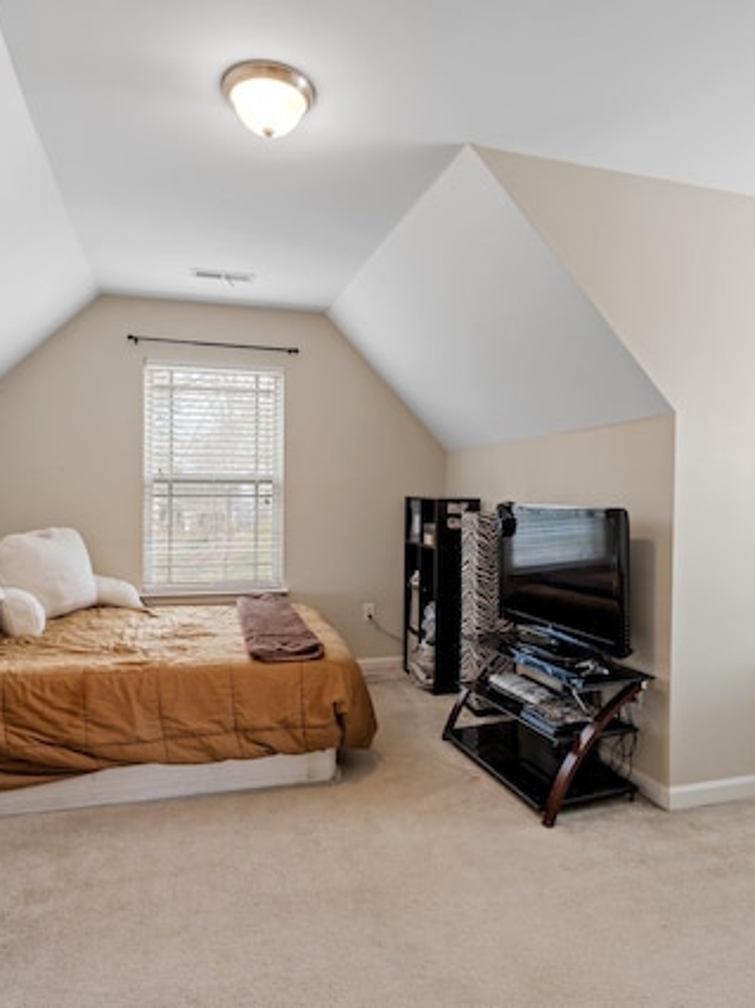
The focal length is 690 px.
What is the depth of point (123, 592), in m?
4.234
